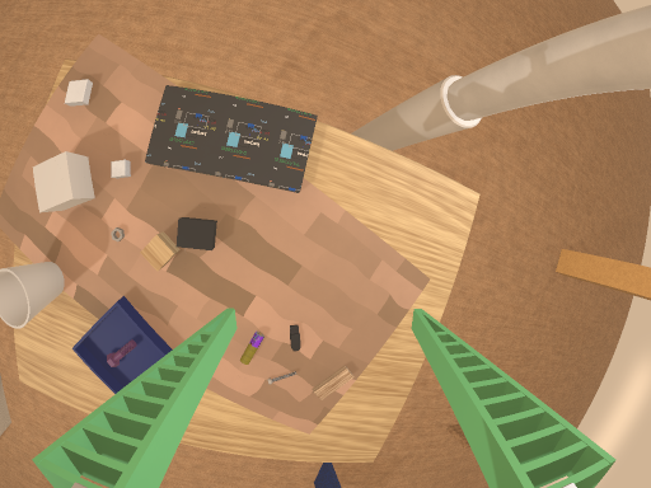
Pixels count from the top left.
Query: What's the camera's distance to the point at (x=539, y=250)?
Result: Approx. 66.1 in
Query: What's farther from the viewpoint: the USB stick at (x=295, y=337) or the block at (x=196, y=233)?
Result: The USB stick
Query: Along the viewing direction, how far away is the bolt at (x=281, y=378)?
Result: Approx. 16.3 in
